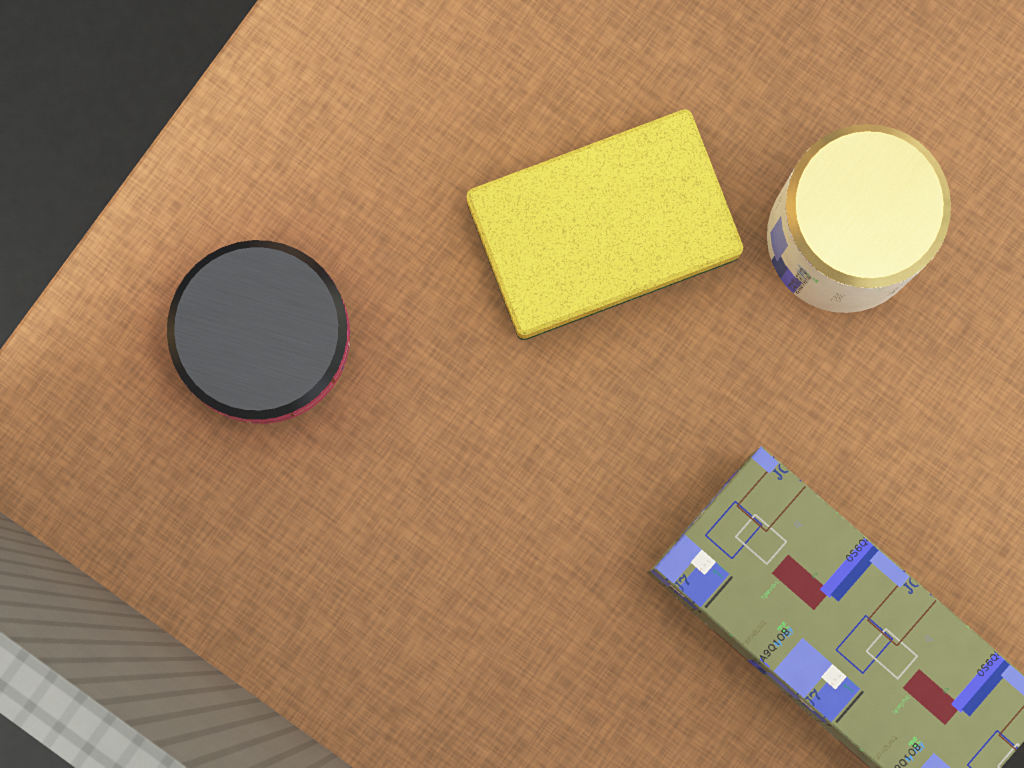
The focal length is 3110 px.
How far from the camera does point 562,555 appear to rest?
1.486 meters

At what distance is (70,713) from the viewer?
0.961 metres

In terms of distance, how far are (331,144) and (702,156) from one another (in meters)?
0.180

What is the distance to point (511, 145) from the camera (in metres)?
1.503

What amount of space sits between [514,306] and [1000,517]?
25.4cm

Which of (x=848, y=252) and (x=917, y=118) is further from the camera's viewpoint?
(x=917, y=118)

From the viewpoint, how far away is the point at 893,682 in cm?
141.0

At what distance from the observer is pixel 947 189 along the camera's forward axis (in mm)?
1393

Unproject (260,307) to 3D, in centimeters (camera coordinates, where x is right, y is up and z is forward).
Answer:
(-11.8, 3.6, 146.0)

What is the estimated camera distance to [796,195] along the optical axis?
139.0cm

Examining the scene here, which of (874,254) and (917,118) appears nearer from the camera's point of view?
(874,254)

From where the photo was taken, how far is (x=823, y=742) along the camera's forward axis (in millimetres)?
1478

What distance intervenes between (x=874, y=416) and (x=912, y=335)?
0.043m

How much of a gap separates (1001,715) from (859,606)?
0.264 ft

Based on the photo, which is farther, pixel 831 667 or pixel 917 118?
pixel 917 118

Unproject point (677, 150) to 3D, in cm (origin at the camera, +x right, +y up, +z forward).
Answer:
(7.8, 11.1, 147.5)

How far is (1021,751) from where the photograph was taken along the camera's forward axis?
218.2 cm
